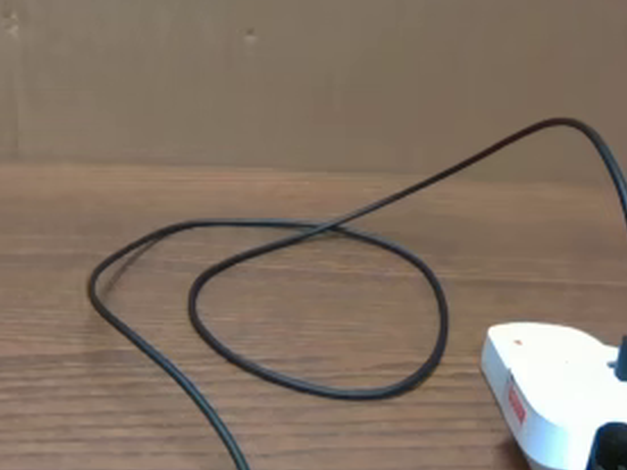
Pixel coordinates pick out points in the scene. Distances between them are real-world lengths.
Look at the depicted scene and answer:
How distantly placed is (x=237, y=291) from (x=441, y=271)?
14.1 cm

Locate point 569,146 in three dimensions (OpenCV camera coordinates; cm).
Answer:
(21.7, -7.7, 65.5)

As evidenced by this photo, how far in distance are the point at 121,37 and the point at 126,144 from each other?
9.2cm

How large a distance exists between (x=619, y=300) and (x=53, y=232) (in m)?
0.38

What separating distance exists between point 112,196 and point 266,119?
14.6 centimetres

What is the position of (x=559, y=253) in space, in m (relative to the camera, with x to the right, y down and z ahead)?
(0.171, 0.012, 0.542)

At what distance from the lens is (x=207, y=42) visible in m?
0.58

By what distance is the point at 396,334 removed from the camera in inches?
17.30

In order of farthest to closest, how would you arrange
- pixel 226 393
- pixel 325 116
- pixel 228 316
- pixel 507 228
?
pixel 325 116, pixel 507 228, pixel 228 316, pixel 226 393

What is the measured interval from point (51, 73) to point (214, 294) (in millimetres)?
259

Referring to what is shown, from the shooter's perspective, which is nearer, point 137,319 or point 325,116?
point 137,319

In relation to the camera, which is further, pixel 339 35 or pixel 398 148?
pixel 398 148

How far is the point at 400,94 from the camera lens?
2.029ft

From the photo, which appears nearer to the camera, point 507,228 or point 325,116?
point 507,228

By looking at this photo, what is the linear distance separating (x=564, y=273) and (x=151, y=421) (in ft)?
0.99

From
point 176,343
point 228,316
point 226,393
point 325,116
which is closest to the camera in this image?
point 226,393

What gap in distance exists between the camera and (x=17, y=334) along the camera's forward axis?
1.318 ft

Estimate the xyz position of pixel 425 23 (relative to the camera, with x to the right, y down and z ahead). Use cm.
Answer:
(8.9, -16.9, 59.3)

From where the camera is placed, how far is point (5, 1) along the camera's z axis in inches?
21.67

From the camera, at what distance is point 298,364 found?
40.5 centimetres

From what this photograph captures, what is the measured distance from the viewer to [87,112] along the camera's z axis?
59.8 cm

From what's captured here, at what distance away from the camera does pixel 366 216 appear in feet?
1.86

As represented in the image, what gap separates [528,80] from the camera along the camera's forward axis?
2.048ft
